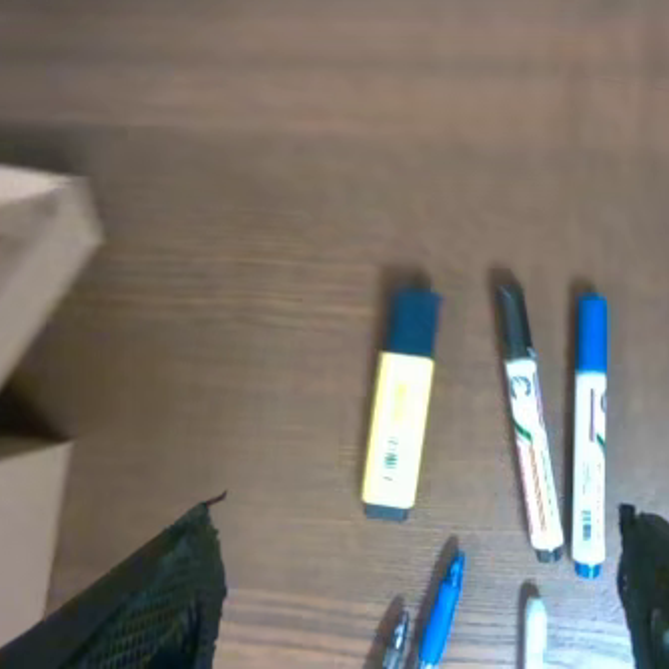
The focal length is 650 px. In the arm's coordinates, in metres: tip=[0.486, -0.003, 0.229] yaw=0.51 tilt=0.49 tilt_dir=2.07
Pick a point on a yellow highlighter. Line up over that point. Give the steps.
Yellow highlighter: at (405, 365)
Spot straight below the gripper: (424, 404)
Gap right in the image ≈ -0.010 m
Gap up in the image ≈ 0.019 m
Image right, in the arm's axes = (cos(yaw), sin(yaw)) = (cos(0.51), sin(0.51)) = (0.873, 0.488)
Image up, in the arm's axes = (-sin(yaw), cos(yaw)) = (-0.488, 0.873)
Move = gap right × image right + gap up × image up = -0.010 × (0.873, 0.488) + 0.019 × (-0.488, 0.873) = (-0.018, 0.012) m
New position = tip + move = (0.486, -0.003) + (-0.018, 0.012) = (0.468, 0.009) m
Length of the move = √((-0.018)² + 0.012²) = 0.022 m
Already lined up (within 0.02 m)? 0.022 ≥ 0.02, so no
